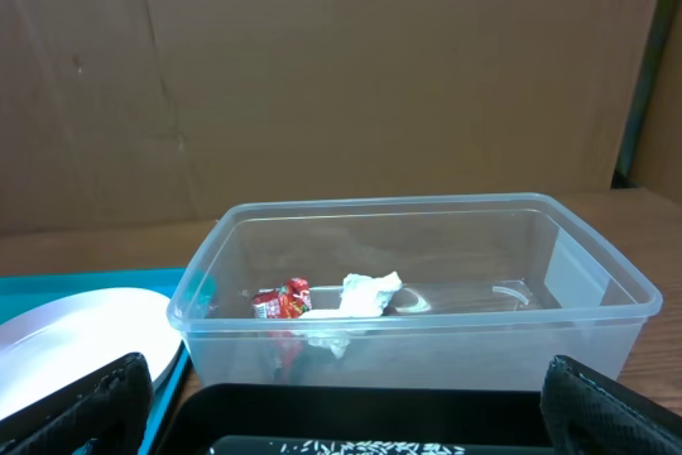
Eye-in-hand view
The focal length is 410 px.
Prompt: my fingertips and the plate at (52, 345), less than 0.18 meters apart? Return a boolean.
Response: False

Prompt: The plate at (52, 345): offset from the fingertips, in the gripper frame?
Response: 0.269 meters to the left; 0.183 meters down; 0.218 meters forward

